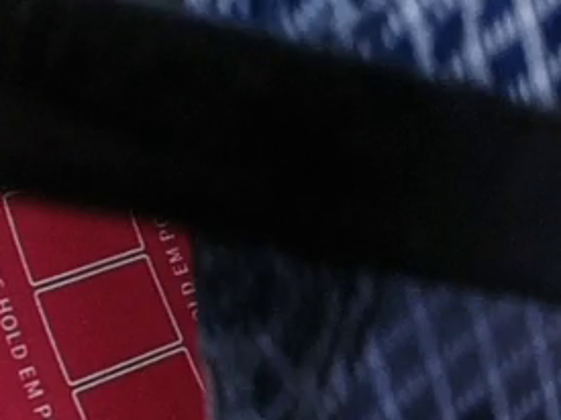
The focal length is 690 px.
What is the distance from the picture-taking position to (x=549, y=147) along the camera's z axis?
1.47 inches

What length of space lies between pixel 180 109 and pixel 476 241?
0.060 feet

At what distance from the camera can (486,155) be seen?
3.7cm

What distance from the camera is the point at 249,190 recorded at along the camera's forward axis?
36 millimetres

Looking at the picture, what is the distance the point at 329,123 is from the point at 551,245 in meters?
0.02

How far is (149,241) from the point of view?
0.853 feet

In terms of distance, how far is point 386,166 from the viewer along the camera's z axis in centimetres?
3.7

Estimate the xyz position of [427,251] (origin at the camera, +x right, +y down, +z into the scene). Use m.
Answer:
(0.008, 0.002, 0.039)

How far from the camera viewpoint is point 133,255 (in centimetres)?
25.6

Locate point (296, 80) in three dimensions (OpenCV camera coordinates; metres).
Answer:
(0.001, -0.006, 0.034)

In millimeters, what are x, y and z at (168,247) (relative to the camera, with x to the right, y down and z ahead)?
(-43, 14, 262)

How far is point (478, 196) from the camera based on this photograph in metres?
0.04

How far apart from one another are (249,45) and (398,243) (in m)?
0.01

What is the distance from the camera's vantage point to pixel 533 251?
4.0cm

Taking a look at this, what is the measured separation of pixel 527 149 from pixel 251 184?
0.01 metres

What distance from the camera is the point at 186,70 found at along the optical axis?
0.03 m
